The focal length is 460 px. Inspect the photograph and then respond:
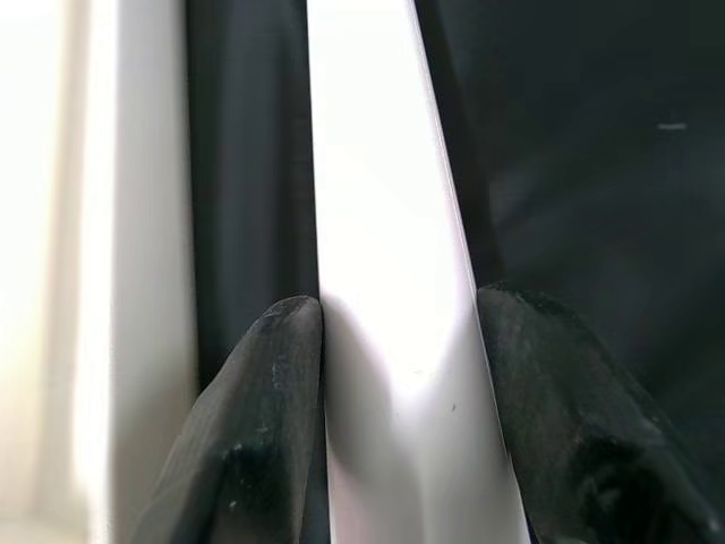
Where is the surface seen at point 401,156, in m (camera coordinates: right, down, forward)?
(0.009, -0.026, 0.107)

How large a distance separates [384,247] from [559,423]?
0.160 feet

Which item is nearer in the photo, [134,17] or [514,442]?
[514,442]

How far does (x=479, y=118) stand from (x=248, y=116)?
65 mm

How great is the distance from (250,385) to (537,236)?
0.268ft

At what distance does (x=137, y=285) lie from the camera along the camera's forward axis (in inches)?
4.08

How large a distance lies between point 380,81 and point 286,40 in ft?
0.126

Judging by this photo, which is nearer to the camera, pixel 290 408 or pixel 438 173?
pixel 290 408

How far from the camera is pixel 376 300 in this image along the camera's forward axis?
0.093 meters

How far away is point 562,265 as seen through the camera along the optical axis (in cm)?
11.0

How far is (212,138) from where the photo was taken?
133 mm

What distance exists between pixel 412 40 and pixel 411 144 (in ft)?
0.107

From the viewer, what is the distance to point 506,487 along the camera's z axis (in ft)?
0.270

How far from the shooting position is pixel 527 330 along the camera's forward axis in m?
0.075

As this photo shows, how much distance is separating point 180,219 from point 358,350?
2.63 inches

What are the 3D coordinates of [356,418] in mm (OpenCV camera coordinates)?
(-2, 29, 87)

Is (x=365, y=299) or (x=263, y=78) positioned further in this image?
(x=263, y=78)

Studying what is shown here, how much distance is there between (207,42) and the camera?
14.2 cm

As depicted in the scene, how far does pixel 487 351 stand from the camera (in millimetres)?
92

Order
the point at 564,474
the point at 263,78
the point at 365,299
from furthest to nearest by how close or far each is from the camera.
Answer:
1. the point at 263,78
2. the point at 365,299
3. the point at 564,474

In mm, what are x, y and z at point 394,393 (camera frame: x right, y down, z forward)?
(6, 23, 84)

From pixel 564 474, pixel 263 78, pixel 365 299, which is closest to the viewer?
pixel 564 474

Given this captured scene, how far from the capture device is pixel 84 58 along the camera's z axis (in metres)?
0.129
